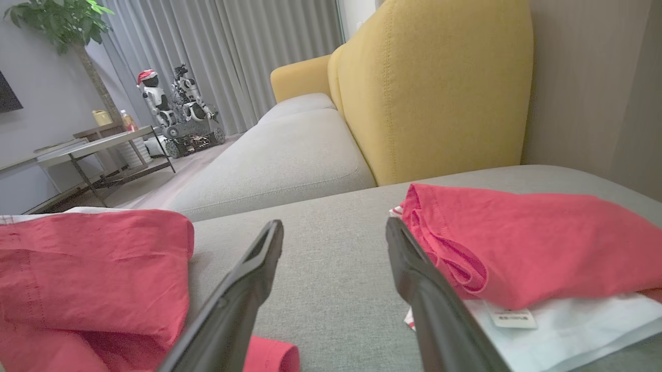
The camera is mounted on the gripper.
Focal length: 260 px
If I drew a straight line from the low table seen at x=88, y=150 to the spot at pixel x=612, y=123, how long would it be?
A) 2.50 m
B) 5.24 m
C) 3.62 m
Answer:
A
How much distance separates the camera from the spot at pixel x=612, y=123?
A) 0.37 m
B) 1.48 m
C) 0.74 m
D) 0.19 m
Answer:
A
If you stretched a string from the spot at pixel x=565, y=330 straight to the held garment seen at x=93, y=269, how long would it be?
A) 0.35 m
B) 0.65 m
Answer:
A
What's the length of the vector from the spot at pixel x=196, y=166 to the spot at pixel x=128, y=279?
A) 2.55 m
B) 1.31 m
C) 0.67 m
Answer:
A
